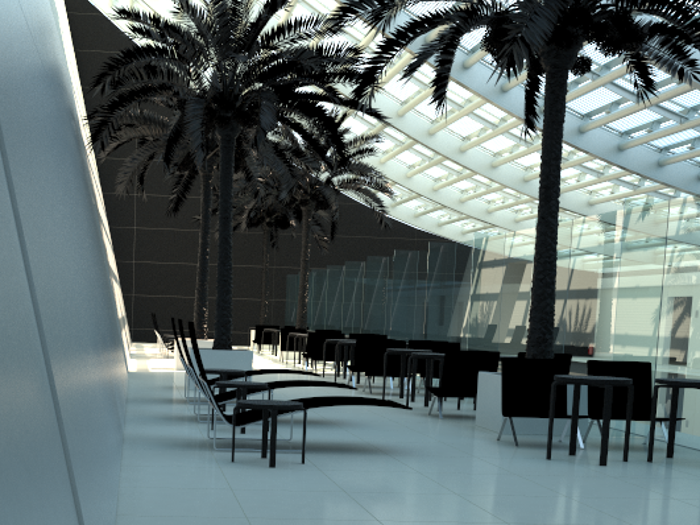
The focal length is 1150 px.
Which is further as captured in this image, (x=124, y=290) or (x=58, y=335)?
(x=124, y=290)

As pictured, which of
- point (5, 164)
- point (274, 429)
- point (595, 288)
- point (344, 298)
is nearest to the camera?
point (5, 164)

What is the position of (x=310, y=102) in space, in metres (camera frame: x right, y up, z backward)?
(-0.65, 2.46, -18.78)

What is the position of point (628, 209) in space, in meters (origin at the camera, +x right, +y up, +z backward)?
(3.03, 0.54, -13.36)

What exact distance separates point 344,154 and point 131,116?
6.67 metres

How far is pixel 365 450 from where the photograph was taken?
10.8 metres

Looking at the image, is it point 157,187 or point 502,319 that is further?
point 157,187

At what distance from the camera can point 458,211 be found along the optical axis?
38349mm

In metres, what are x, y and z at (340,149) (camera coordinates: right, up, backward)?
(-0.17, 1.72, -18.72)

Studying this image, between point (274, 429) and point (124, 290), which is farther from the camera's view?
point (124, 290)

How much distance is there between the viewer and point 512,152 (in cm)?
3070

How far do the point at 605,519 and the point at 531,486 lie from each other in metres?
1.41

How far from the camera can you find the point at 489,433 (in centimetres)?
1306

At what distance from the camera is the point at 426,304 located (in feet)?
71.1

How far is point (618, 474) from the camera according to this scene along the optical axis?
992 cm

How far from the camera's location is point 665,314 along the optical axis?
43.6 feet

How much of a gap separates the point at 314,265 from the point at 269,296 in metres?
2.04

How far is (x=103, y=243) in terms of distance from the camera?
74.5 feet

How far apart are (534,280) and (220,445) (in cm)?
474

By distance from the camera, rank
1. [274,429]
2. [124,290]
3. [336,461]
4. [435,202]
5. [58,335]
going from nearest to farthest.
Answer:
[58,335], [274,429], [336,461], [435,202], [124,290]

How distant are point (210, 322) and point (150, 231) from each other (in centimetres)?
400

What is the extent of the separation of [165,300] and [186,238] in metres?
2.42

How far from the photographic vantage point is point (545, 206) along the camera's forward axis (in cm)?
1376
